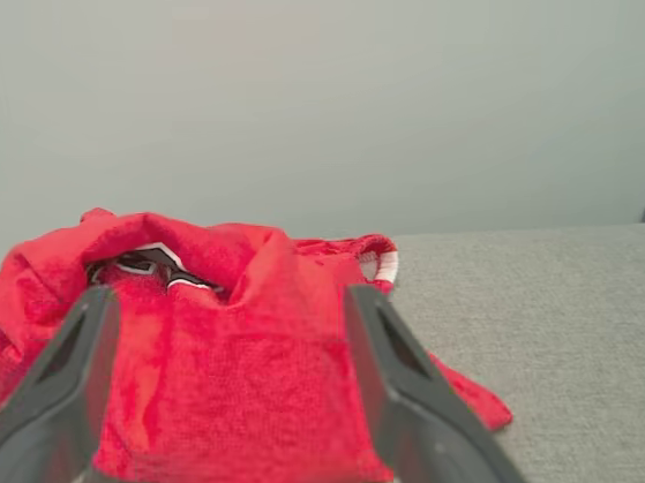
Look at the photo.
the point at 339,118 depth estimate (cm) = 65.3
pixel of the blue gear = not visible
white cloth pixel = not visible
